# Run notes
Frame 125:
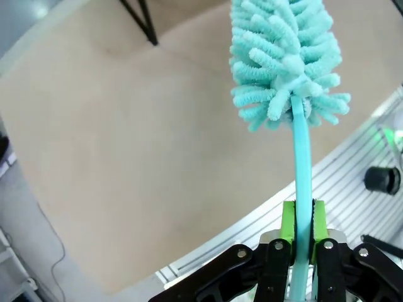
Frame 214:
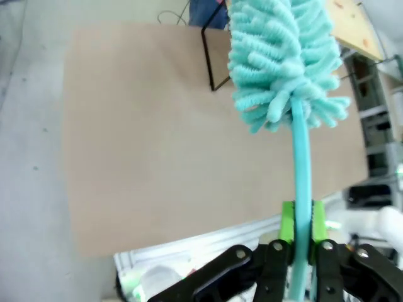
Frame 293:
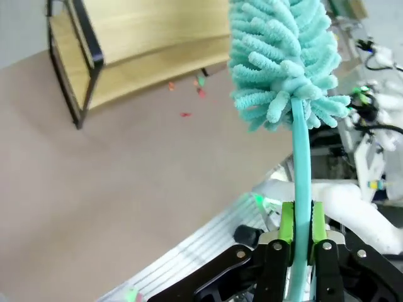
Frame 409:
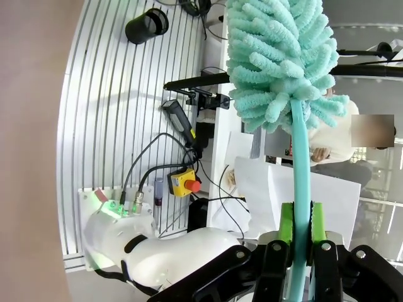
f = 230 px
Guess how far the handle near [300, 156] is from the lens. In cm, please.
12.9 cm
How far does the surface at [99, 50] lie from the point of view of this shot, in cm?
39.0 cm
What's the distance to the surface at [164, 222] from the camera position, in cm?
59.7 cm
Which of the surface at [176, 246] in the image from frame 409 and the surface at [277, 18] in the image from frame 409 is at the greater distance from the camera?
the surface at [176, 246] in the image from frame 409
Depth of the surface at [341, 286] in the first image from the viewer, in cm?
7.1 cm
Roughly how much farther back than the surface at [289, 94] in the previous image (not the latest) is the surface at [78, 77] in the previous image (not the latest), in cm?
18.9 cm
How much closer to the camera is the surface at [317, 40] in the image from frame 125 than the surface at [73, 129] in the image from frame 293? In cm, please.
31.3 cm
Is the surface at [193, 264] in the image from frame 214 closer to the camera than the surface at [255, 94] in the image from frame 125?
no
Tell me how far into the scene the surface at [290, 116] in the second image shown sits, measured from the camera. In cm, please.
14.7 cm
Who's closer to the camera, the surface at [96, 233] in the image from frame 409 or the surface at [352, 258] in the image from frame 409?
the surface at [352, 258] in the image from frame 409
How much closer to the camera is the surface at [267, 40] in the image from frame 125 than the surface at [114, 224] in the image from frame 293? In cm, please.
34.8 cm
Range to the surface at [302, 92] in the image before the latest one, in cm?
12.8 cm
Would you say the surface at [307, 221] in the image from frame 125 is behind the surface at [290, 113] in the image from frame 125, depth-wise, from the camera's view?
no
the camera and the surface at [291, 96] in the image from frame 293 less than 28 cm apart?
yes
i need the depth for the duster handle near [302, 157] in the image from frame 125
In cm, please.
13.3 cm
